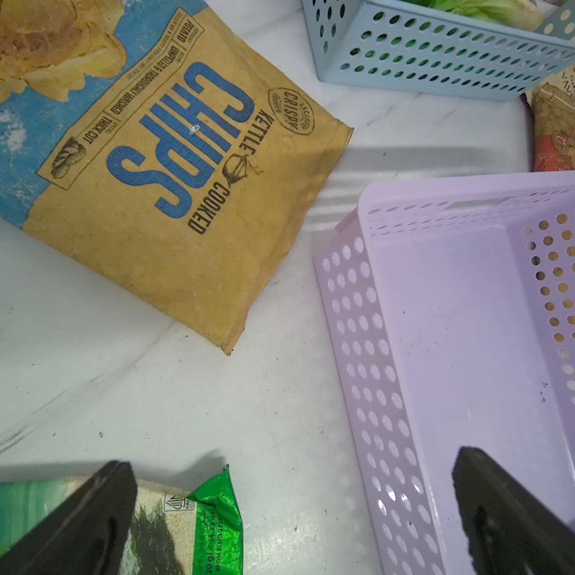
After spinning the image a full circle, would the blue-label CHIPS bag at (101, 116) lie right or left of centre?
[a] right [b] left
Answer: b
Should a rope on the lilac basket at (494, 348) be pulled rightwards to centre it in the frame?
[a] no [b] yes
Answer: a
